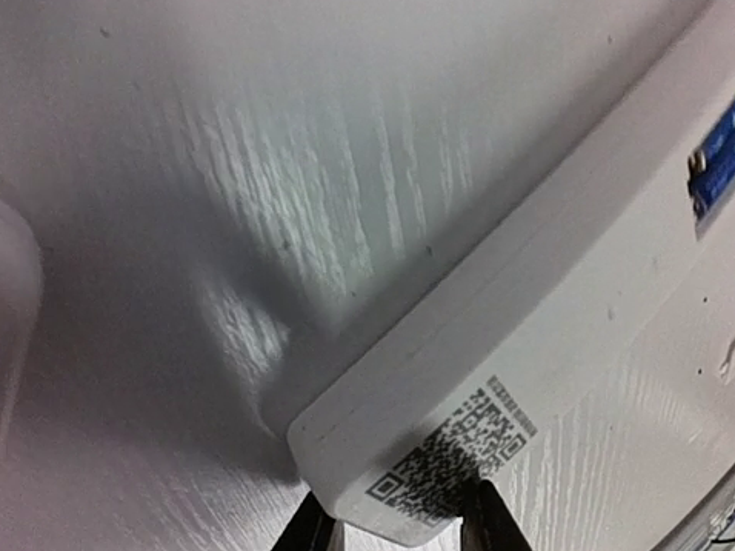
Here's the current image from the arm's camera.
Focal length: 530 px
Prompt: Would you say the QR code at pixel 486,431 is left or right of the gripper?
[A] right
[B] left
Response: [A]

